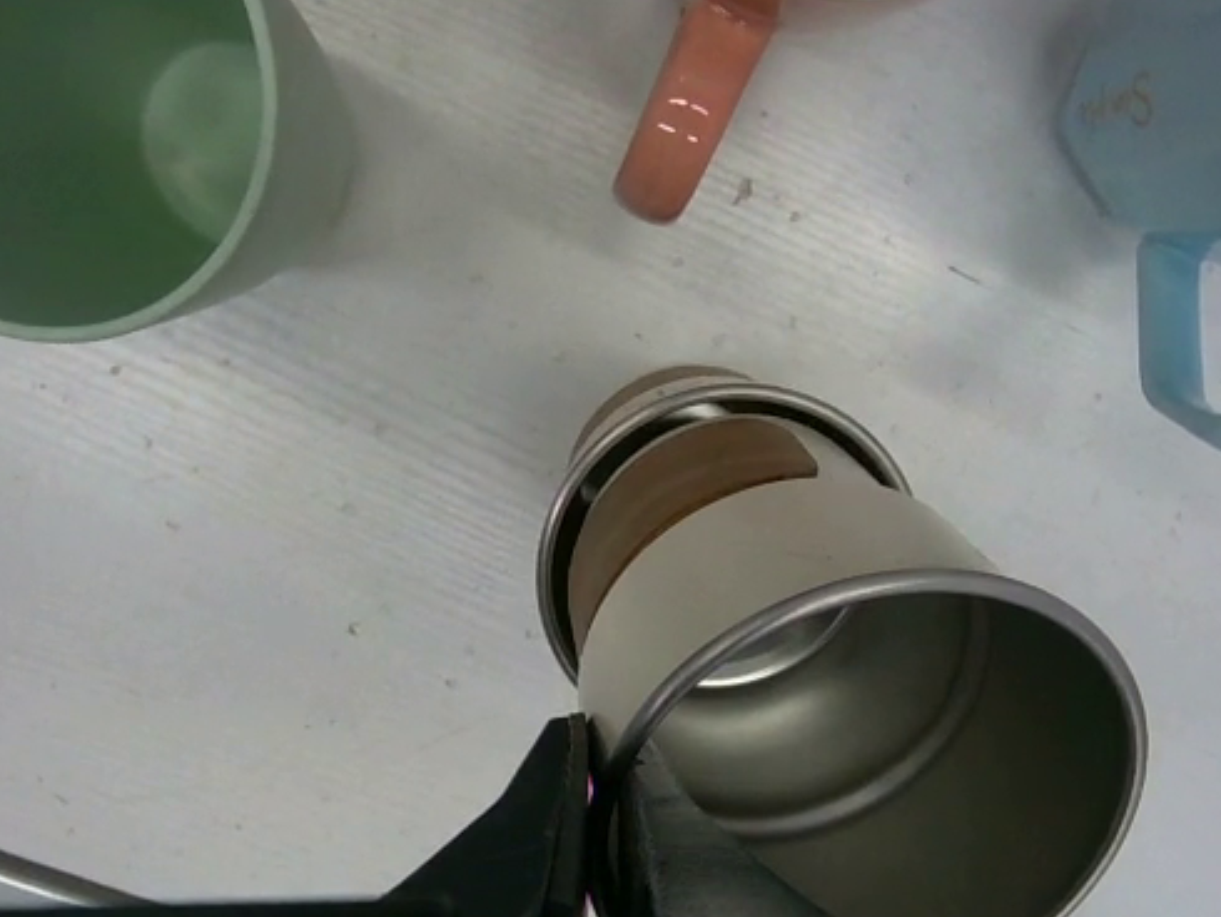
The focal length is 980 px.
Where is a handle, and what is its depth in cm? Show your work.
Location: (728, 23)
Edge pixels: (658, 77), (730, 111)
Apparent size = √((730 − 658)² + (111 − 77)²) = 80 px
Actual size ≈ 1.4 cm
Depth = focal length × actual size / apparent size = 980 × 1.4 / 80 = 17.1 cm
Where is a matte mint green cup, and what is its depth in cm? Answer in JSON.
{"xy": [71, 153], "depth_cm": 21.5}
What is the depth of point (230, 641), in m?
0.29
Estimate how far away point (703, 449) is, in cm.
16.7
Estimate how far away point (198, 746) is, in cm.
29.7
